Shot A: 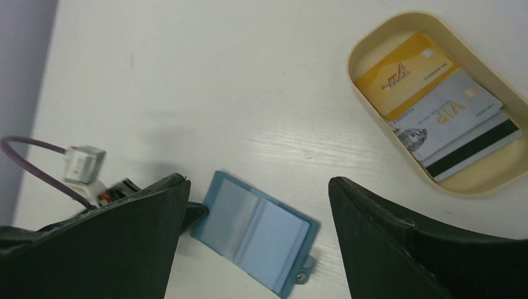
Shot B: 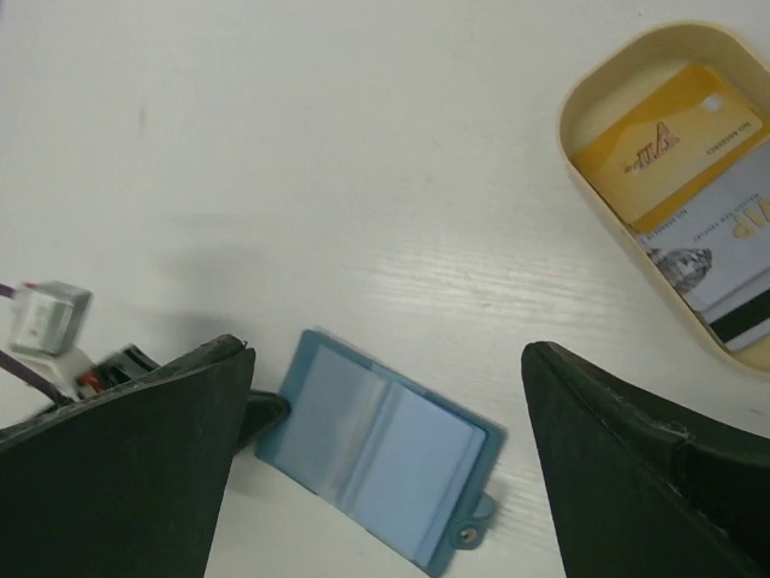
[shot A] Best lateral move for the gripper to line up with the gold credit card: right.
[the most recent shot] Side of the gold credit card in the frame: right.
